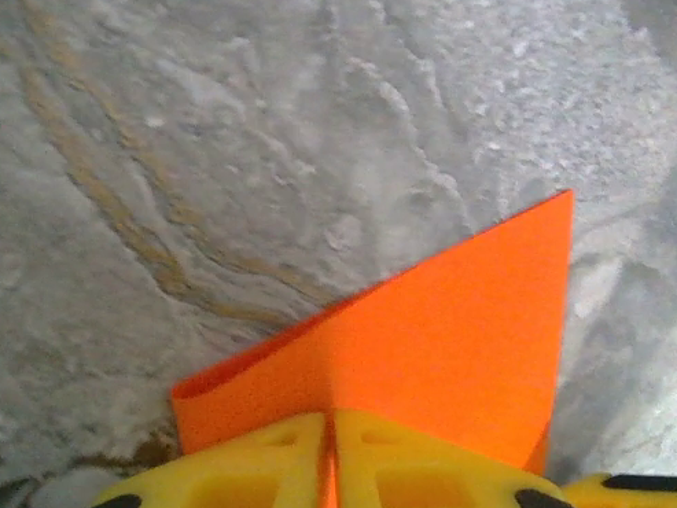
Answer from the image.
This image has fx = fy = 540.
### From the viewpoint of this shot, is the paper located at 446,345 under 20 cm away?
Yes

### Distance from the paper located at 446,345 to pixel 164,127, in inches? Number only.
2.8

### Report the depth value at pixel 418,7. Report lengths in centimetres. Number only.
7.9

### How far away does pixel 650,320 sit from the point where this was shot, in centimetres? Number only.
18.4

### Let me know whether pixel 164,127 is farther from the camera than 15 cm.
No

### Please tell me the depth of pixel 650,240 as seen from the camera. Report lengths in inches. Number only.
6.4

